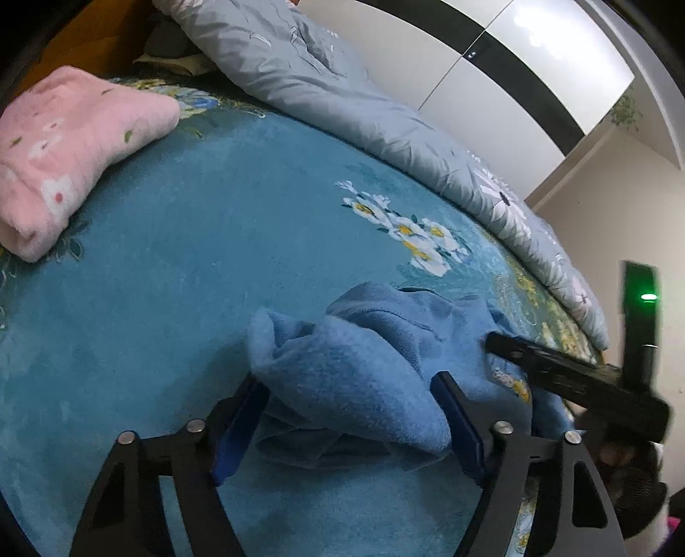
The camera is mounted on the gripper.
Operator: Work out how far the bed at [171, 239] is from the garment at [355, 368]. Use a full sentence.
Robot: Going straight from the bed at [171, 239] to the garment at [355, 368] covers 7.0 in.
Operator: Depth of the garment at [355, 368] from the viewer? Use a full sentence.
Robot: The garment at [355, 368] lies at roughly 3.1 in from the camera.
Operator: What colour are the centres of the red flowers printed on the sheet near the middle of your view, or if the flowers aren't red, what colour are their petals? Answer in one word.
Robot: White.
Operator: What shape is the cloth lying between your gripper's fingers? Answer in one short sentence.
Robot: It is an irregular, crumpled heap with soft, rounded folds.
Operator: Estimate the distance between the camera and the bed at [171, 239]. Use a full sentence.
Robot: Measured from the camera, the bed at [171, 239] is 6.6 in away.
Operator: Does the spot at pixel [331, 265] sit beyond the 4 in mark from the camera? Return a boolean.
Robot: true
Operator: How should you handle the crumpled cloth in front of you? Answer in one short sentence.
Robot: Pinch a raised fold of it gently and lift slowly, taking care not to catch the sheet underneath.
